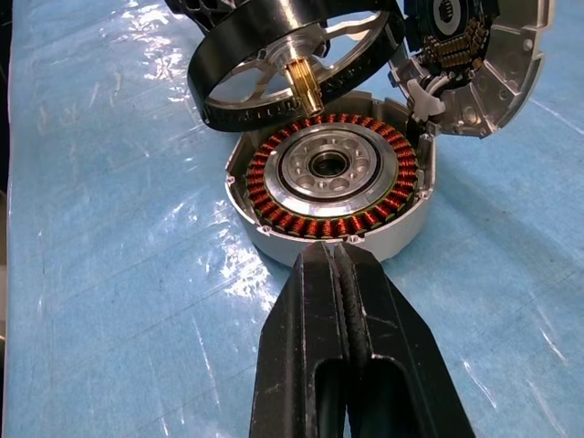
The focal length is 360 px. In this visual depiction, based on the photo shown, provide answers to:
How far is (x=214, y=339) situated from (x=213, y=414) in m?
0.029

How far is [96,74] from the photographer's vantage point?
313 millimetres

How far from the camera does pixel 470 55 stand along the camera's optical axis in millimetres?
123

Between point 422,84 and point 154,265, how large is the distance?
151 millimetres

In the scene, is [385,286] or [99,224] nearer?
[385,286]

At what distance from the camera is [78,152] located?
0.248 metres

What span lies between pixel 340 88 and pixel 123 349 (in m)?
0.143

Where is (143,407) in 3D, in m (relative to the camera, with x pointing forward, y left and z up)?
(0.143, 0.057, -0.074)

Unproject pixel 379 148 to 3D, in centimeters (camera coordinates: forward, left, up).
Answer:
(16.2, -4.1, 3.3)

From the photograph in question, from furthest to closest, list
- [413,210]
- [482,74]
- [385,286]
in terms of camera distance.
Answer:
[413,210], [482,74], [385,286]

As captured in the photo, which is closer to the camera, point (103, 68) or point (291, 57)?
point (291, 57)

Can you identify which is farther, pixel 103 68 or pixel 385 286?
pixel 103 68

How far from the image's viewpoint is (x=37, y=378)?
15.7 centimetres

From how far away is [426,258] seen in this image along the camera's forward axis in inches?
6.35

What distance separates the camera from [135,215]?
20.3cm

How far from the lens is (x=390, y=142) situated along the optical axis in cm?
16.3

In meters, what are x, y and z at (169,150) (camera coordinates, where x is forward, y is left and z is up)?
(0.233, 0.077, 0.046)

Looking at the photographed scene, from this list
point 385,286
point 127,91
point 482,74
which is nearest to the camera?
point 385,286

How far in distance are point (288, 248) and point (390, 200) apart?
0.046 m

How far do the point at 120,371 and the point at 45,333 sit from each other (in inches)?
1.89

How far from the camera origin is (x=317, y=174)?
16.3cm

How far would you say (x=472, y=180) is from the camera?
182mm

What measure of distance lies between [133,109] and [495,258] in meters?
0.255
